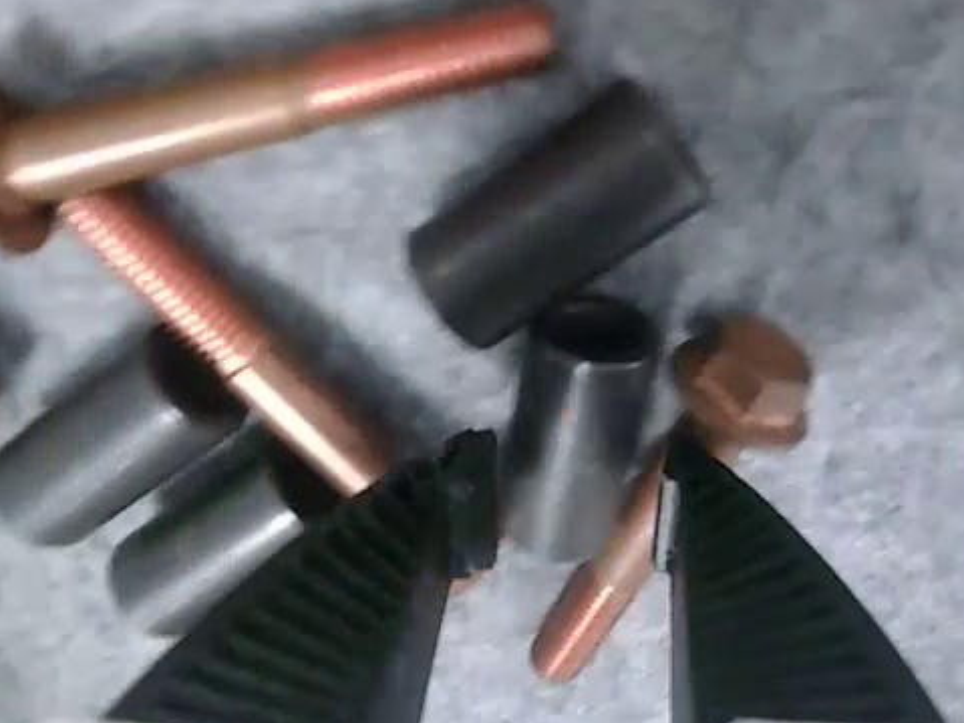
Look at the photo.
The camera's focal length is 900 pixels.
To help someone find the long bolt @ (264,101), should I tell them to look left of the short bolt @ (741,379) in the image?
yes
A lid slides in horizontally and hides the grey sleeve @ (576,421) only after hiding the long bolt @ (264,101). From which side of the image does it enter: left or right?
left
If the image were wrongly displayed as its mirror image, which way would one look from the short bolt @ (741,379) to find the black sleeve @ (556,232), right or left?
right
